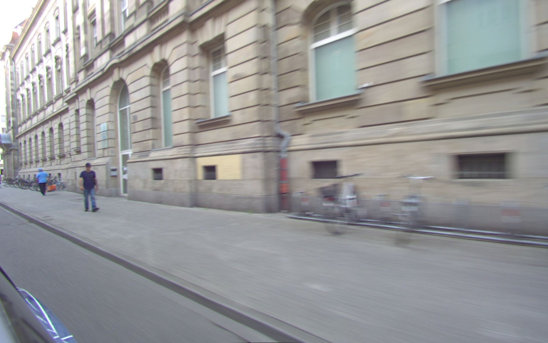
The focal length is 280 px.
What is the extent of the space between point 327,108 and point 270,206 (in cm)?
309

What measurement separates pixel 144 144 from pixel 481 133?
477 inches

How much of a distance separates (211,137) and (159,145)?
148 inches

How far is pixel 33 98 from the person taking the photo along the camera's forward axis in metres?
32.2

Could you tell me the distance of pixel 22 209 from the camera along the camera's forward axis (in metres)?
11.9

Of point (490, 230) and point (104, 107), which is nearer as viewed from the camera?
point (490, 230)

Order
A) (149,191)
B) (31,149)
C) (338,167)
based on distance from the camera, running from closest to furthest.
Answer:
(338,167)
(149,191)
(31,149)

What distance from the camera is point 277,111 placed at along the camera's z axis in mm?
8749

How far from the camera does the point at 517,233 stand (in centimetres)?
467

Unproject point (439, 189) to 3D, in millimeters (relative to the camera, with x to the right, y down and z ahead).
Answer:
(3441, 375, 5753)

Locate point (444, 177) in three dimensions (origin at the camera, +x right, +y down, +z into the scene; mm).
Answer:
(3505, 127, 5698)

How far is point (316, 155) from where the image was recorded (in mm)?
7642

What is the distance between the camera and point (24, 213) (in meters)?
10.8

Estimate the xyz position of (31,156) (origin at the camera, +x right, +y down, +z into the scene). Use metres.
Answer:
(-28.89, -1.70, 34.57)

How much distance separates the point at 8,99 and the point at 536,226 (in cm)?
5829

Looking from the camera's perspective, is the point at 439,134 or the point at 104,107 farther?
the point at 104,107

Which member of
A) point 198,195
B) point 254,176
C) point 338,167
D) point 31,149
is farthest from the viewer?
point 31,149

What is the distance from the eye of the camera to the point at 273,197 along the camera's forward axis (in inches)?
318

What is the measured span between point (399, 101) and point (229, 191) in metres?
5.39

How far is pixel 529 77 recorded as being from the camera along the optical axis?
508 cm

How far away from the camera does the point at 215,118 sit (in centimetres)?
1035

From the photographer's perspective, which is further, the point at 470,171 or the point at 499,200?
the point at 470,171

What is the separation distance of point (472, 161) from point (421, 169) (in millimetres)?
940
